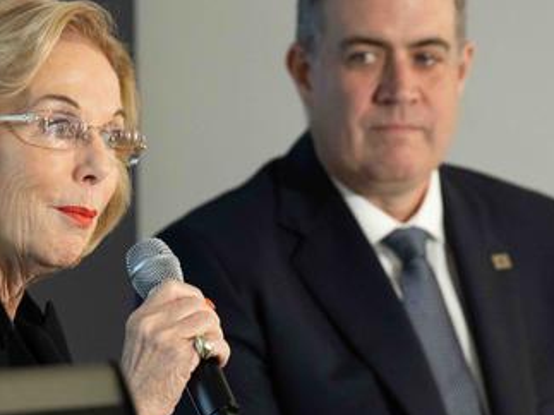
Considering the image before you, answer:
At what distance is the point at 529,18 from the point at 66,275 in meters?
1.64

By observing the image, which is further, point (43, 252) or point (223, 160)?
point (223, 160)

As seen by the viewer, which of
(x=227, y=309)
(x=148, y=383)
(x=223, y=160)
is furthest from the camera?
(x=223, y=160)

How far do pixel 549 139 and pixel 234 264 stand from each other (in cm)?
246

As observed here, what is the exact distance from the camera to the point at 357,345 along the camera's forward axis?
660cm

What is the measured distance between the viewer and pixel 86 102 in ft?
16.3

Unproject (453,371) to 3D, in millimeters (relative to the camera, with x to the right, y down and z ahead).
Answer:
(308, 286, 6717)

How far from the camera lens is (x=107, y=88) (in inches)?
198

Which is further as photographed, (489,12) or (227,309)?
(489,12)

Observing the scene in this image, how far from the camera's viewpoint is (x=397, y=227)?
6.90 meters

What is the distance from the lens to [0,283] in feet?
16.6

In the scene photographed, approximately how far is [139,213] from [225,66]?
1.35ft

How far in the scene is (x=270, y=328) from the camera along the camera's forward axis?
259 inches

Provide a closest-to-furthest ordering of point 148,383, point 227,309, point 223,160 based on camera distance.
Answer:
point 148,383 < point 227,309 < point 223,160

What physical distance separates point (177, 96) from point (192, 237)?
65.3 inches

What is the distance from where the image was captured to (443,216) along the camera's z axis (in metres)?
7.07

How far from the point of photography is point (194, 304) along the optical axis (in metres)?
4.48

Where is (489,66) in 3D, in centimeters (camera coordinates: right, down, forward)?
(49, -33, 891)

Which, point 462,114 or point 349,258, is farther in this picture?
point 462,114

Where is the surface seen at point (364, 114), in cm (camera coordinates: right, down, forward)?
(16, -17, 688)

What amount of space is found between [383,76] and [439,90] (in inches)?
4.4

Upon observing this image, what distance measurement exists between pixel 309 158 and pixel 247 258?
423 mm

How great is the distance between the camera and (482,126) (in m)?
8.90
